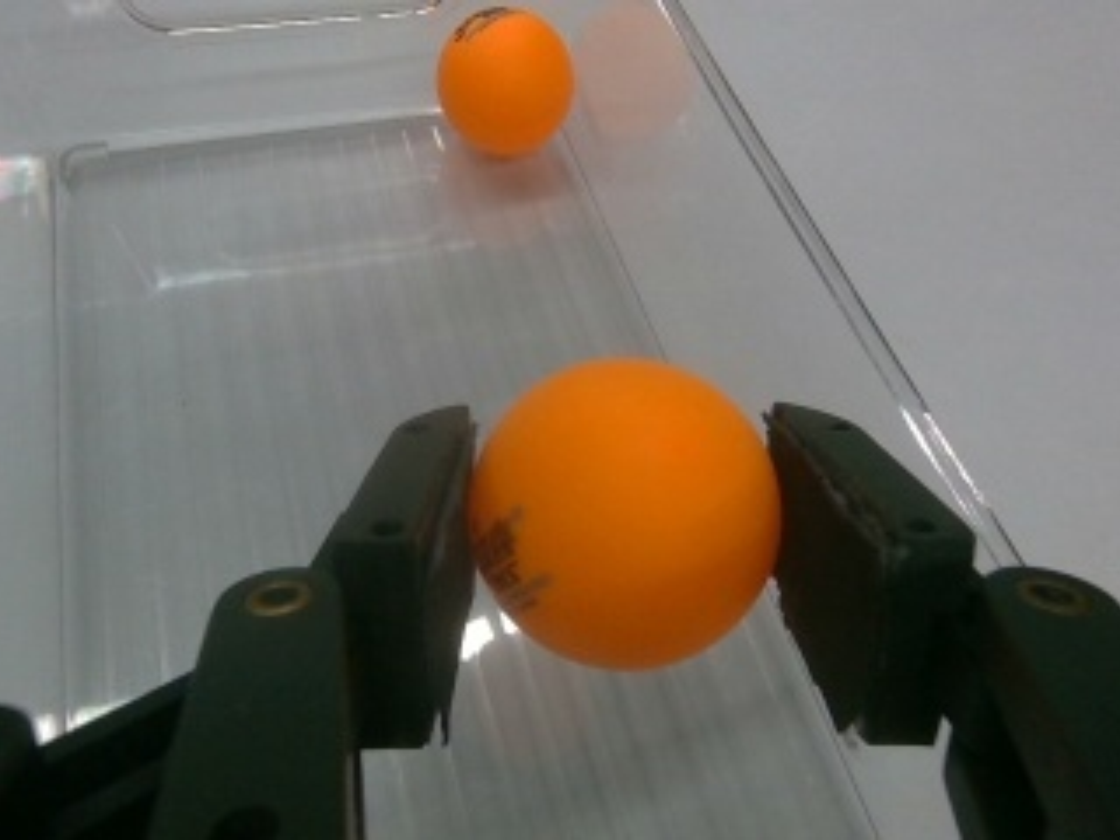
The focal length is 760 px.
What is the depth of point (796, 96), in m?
0.275
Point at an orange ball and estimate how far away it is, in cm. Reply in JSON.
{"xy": [624, 519], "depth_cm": 8.0}
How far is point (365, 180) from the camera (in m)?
0.231
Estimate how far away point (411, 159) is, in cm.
23.7
